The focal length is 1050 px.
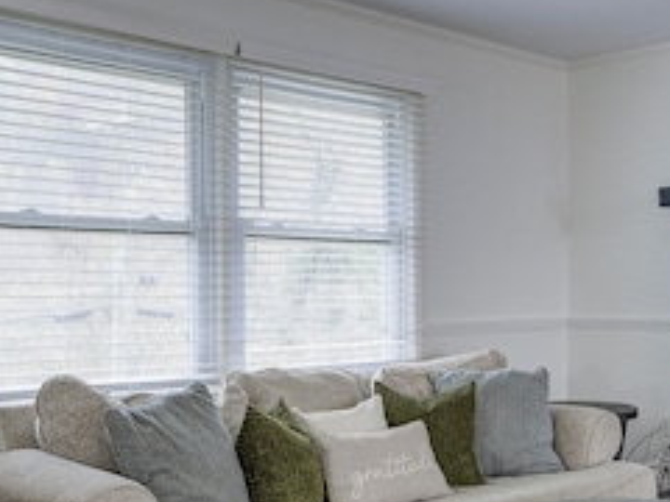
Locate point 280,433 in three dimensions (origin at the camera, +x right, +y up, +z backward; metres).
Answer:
(-0.17, -0.58, -3.32)

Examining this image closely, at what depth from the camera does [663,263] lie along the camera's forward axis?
5210 mm

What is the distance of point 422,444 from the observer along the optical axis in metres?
3.56

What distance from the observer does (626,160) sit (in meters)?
5.38

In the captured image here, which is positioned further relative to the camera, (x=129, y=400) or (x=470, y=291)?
(x=470, y=291)

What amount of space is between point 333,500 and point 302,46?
202 centimetres

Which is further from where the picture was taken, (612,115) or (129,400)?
(612,115)

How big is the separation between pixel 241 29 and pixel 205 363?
4.35ft

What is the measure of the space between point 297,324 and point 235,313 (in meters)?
0.34

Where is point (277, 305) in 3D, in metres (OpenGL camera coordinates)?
(-0.23, -0.23, -4.38)

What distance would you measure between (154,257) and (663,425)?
2727 millimetres

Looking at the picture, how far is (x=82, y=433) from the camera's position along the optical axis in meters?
3.25

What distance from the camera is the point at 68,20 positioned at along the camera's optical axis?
12.3 feet

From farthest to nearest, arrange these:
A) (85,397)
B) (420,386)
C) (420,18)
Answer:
(420,18) > (420,386) > (85,397)

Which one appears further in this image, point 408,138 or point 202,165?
point 408,138

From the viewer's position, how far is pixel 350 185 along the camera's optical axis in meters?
4.67

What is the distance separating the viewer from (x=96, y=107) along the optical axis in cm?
387

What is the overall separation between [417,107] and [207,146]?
1186mm

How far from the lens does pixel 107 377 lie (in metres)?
3.84

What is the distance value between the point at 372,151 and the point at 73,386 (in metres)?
1.95

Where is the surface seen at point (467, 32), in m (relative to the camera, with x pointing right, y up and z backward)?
(0.64, 1.03, -5.03)

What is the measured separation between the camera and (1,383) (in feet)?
11.9

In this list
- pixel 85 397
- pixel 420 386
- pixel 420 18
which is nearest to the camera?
pixel 85 397
